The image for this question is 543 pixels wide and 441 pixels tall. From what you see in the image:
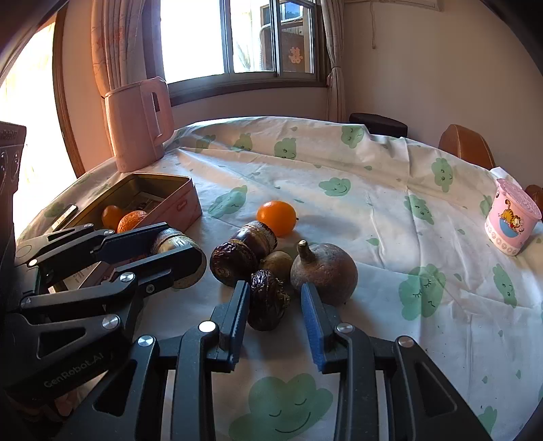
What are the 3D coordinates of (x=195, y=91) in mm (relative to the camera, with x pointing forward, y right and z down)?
(1005, -487, -883)

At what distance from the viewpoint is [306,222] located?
0.224m

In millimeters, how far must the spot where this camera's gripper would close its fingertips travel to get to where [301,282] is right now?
18

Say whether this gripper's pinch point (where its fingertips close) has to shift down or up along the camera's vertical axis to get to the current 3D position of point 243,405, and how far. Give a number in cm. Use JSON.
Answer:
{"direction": "down", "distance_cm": 7.0}

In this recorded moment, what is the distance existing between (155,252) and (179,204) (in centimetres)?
10.4

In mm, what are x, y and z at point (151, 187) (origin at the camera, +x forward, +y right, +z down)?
(271, -185, -70)

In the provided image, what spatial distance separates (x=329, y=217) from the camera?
9.00 inches

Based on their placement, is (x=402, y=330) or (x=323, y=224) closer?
(x=402, y=330)

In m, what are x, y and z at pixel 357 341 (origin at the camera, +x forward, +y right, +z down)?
(0.068, 0.032, 0.041)

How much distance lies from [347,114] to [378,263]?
248.2 centimetres

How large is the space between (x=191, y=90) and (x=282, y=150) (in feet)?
3.728

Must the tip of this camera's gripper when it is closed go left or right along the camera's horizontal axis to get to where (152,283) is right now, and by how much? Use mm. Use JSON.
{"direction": "left", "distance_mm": 60}

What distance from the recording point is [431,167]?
10.28 inches

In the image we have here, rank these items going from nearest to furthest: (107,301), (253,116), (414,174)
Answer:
(107,301)
(414,174)
(253,116)

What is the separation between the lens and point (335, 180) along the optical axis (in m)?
0.294

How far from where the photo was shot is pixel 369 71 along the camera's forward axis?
5.200ft

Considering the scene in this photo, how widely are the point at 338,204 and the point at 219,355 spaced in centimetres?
22.2

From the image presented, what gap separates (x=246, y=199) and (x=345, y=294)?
7.02 inches

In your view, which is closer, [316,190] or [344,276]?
[344,276]

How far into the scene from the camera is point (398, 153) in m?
0.285

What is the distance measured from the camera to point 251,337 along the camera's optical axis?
133 millimetres

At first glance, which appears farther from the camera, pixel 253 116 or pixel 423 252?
pixel 253 116

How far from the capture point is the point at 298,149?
1.133ft

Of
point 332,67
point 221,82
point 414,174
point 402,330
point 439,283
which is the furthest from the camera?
point 332,67

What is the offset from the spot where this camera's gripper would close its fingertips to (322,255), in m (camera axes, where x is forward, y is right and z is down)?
(0.002, 0.030, -0.022)

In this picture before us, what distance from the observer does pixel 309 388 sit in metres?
0.103

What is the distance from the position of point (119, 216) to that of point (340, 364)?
0.295 meters
